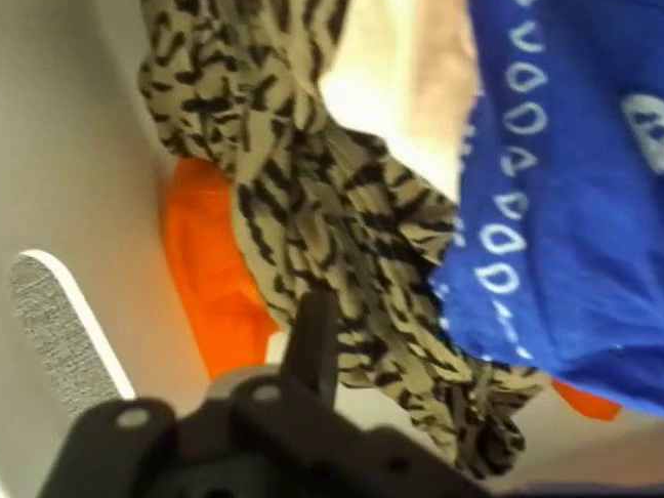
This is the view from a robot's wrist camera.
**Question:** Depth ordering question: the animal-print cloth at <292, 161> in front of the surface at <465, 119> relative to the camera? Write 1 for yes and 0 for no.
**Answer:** 0

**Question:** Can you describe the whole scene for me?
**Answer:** A pale container with an oval opening in its side holds a jumble of cloths, including a tan one with black markings, a blue one with white patterns, and some orange and pale peach fabric. A dark gripper pokes in from the bottom of the view.

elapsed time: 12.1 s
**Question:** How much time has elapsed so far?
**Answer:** 12.1 s

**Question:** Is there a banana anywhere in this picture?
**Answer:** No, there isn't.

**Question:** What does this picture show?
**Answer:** Several colourful pieces of fabric lie in a pale bin, with a dark gripper reaching in from the bottom edge.

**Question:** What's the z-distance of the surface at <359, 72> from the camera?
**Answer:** 18.6 centimetres

